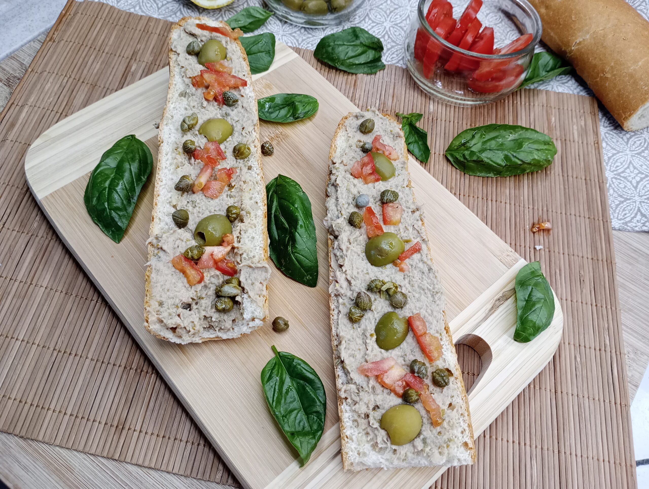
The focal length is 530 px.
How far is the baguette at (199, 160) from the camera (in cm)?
31.3
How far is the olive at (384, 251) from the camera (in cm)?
27.2
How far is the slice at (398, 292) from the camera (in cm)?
29.1
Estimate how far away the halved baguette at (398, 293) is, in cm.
29.1
